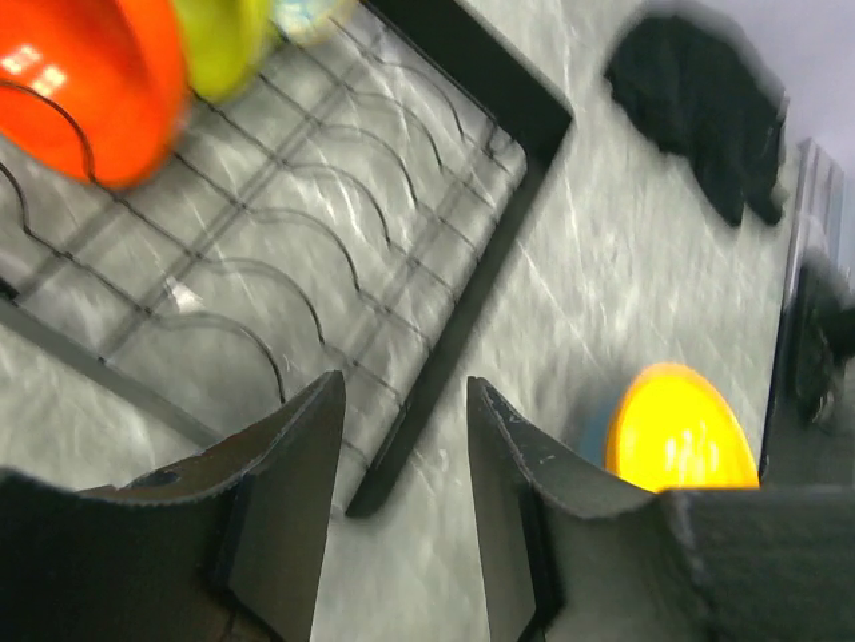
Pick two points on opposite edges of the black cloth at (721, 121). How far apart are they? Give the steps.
Actual size: about 21.9 cm
Edge pixels: (632, 29), (777, 180)
Size in pixels = sqrt((777 - 632)^2 + (180 - 29)^2) = 209 px
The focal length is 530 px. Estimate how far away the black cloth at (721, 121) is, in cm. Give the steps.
Depth = focal length * actual size / size in pixels = 530 * 21.9 / 209 = 55.5 cm
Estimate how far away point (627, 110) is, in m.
0.478
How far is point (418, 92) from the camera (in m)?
0.368
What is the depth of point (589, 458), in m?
0.341
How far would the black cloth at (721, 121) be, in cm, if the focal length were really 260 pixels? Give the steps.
Depth = focal length * actual size / size in pixels = 260 * 21.9 / 209 = 27.2 cm
